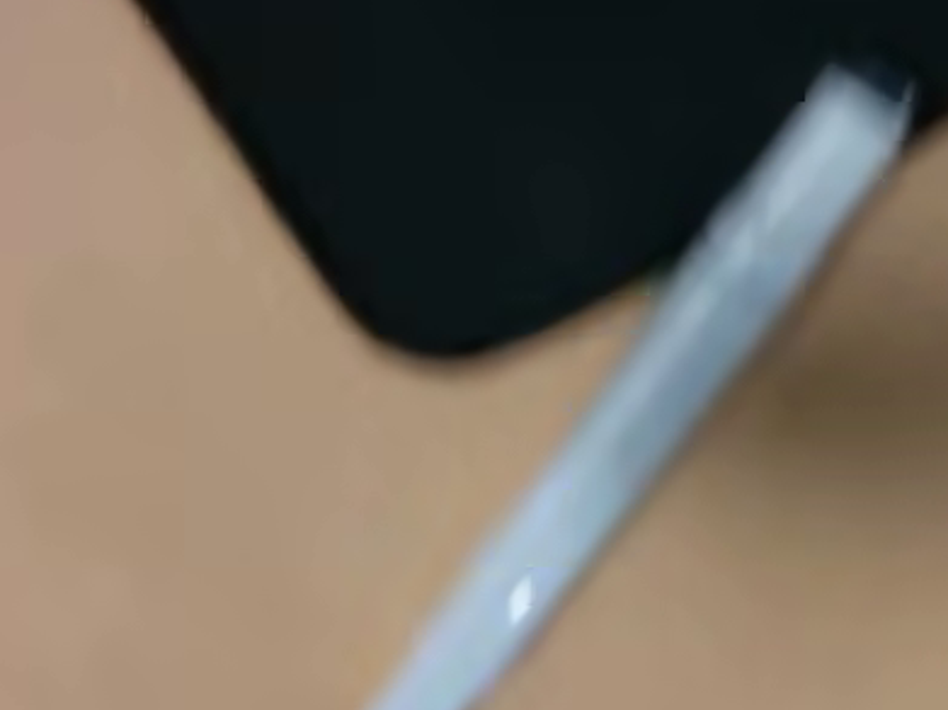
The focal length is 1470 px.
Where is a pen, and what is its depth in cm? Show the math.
Pixel: (595, 466)
Edges: (592, 405), (670, 463)
Size in pixels = √((670 - 592)² + (463 - 405)²) = 97 px
True size ≈ 1.7 cm
Depth = focal length · true size / size in pixels = 1470 · 1.7 / 97 = 25.8 cm
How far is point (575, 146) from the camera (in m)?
0.238
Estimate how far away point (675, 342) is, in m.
0.245
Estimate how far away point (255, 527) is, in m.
0.263
